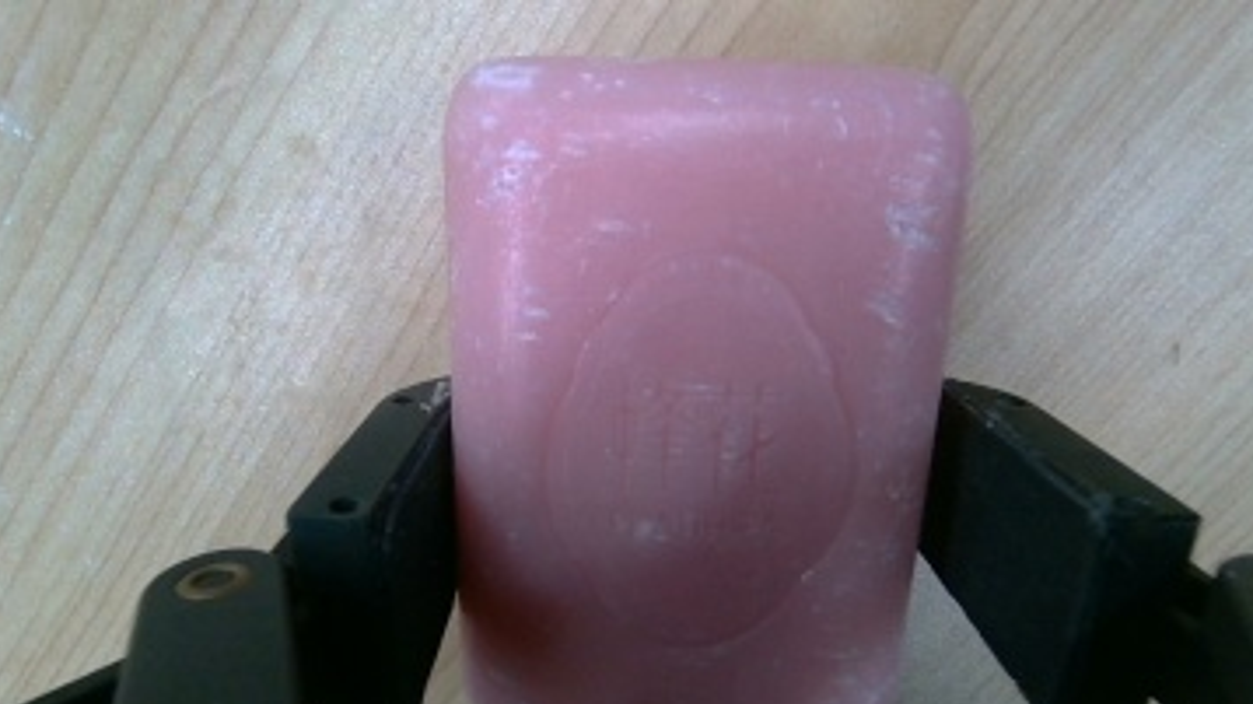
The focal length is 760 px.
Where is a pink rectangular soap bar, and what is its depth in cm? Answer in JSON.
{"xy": [708, 204], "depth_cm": 6.2}
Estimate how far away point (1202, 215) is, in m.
0.099
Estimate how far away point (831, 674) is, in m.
0.077
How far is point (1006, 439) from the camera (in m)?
0.073
